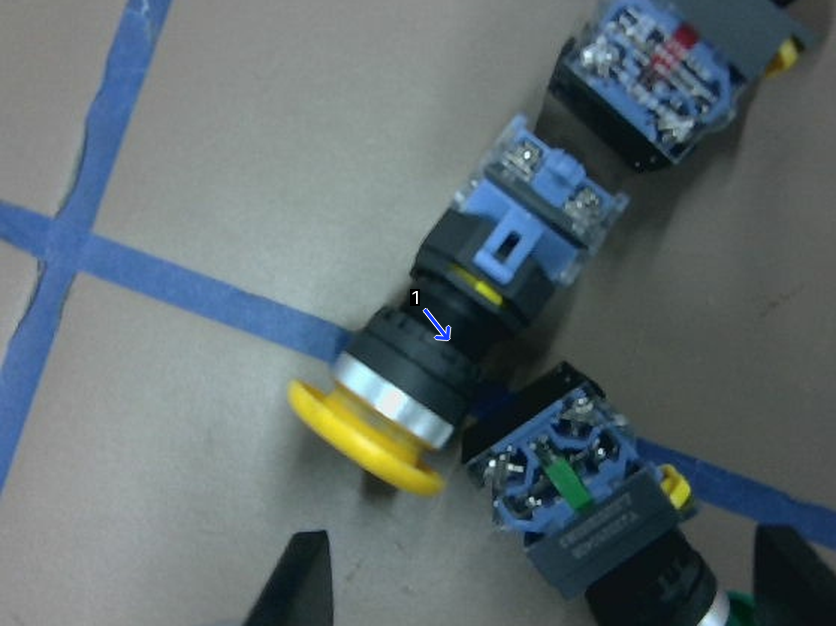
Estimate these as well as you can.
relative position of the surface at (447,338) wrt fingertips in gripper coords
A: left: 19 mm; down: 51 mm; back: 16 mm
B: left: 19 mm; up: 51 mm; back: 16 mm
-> B: left: 19 mm; up: 51 mm; back: 16 mm
